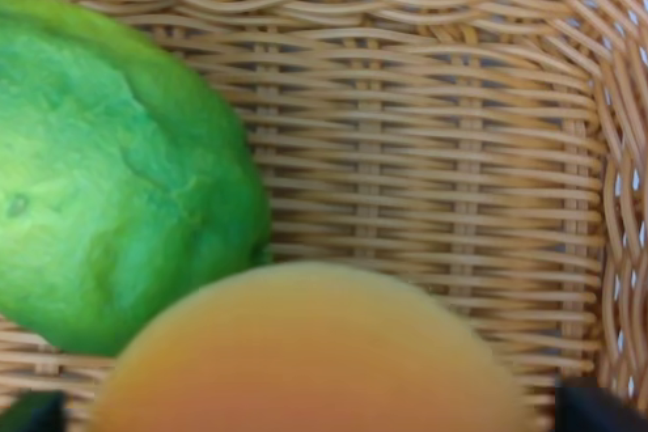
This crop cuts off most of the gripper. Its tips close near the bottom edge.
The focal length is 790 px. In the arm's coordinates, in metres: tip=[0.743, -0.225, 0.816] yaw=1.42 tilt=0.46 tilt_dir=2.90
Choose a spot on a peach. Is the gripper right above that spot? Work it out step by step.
Peach: pixel (309, 418)
Going straight down, the gripper lands at: (311, 427)
Offset right in the picture ≈ -0.003 m
Offset up in the picture ≈ 0.007 m
Picture right, in the arm's axes = (cos(yaw), sin(yaw)) = (cos(1.42), sin(1.42)) = (0.150, 0.989)
Picture up, in the arm's axes = (-sin(yaw), cos(yaw)) = (-0.989, 0.150)
Move = offset right × picture right + offset up × picture up = -0.003 × (0.150, 0.989) + 0.007 × (-0.989, 0.150) = (-0.007, -0.002) m
New position = tip + move = (0.743, -0.225) + (-0.007, -0.002) = (0.736, -0.227) m
Distance to move = √((-0.007)² + (-0.002)²) = 0.007 m
Lined up (within 0.02 m)? 0.007 < 0.02, so yes
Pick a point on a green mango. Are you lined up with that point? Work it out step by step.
Green mango: pixel (62, 168)
Going straight down, the gripper lands at: (311, 427)
Offset right in the picture ≈ -0.041 m
Offset up in the picture ≈ 0.041 m
Picture right, in the arm's axes = (cos(yaw), sin(yaw)) = (cos(1.42), sin(1.42)) = (0.150, 0.989)
Picture up, in the arm's axes = (-sin(yaw), cos(yaw)) = (-0.989, 0.150)
Move = offset right × picture right + offset up × picture up = -0.041 × (0.150, 0.989) + 0.041 × (-0.989, 0.150) = (-0.047, -0.034) m
New position = tip + move = (0.743, -0.225) + (-0.047, -0.034) = (0.696, -0.259) m
Distance to move = √((-0.047)² + (-0.034)²) = 0.058 m
Lined up (within 0.02 m)? 0.058 ≥ 0.02, so no
